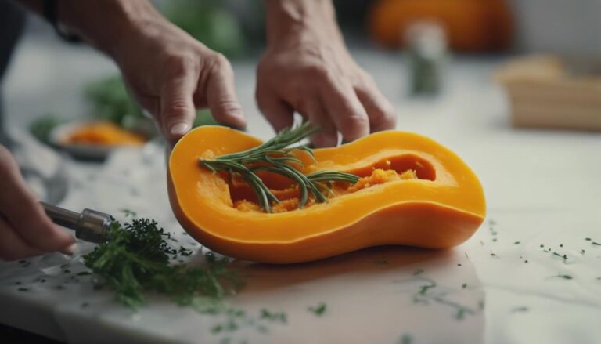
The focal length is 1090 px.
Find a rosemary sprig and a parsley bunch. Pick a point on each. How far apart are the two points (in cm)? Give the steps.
Rosemary sprig: at (278, 164), depth ≈ 76.4 cm
Parsley bunch: at (154, 269), depth ≈ 71.3 cm
Offset across the image ≈ 10.6 cm
Depth offset = 76.4 - 71.3 = 5.1 cm
Distance = √(offset across the image² + depth offset²) = √(10.6² + 5.1²) = 11.8 cm
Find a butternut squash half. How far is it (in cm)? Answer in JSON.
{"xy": [339, 220], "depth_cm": 72.2}
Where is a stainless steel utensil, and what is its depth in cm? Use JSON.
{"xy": [81, 222], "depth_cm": 73.0}
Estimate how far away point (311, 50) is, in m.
0.908
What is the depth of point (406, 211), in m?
0.735
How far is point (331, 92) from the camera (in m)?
0.858
